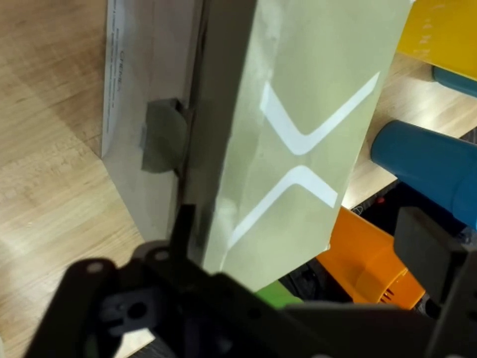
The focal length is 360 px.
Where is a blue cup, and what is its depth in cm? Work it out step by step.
Pixel: (472, 178)
Edges: (437, 203), (459, 139)
Span in pixels = sqrt((459 - 437)^2 + (203 - 139)^2) = 68 px
True span ≈ 7.7 cm
Distance = focal length * true span / span in pixels = 360 * 7.7 / 68 = 40.8 cm
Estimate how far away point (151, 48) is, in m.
0.187
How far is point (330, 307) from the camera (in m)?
0.095
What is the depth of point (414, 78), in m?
0.460
